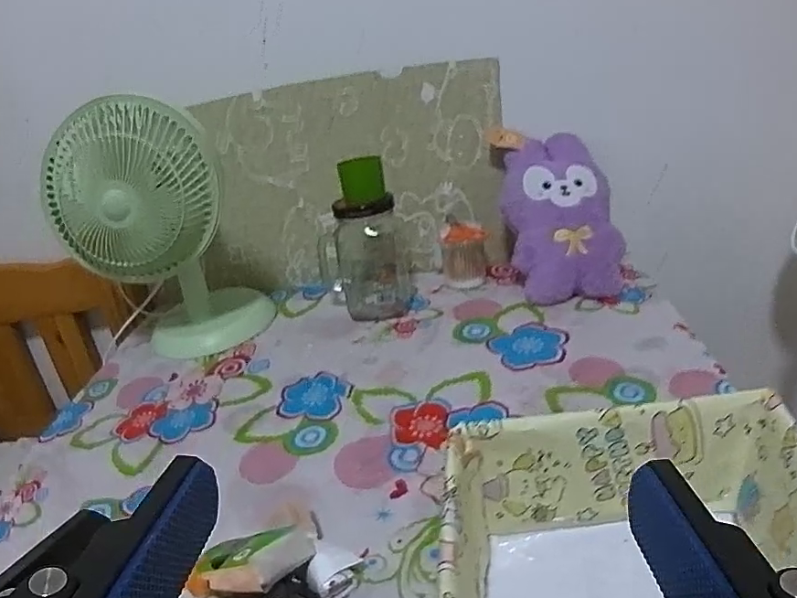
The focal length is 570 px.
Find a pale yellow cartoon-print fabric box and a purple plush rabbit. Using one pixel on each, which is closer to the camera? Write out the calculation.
Pale yellow cartoon-print fabric box: at (541, 470), depth ≈ 30.8 cm
Purple plush rabbit: at (556, 189), depth ≈ 64.6 cm
Comparison: 30.8 < 64.6
Closer: pale yellow cartoon-print fabric box
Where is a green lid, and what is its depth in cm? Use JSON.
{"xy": [363, 181], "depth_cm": 61.3}
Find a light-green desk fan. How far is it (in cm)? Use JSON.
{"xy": [130, 173], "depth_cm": 50.5}
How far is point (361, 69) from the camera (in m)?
0.68
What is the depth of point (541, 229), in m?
0.64
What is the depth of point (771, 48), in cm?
64.0
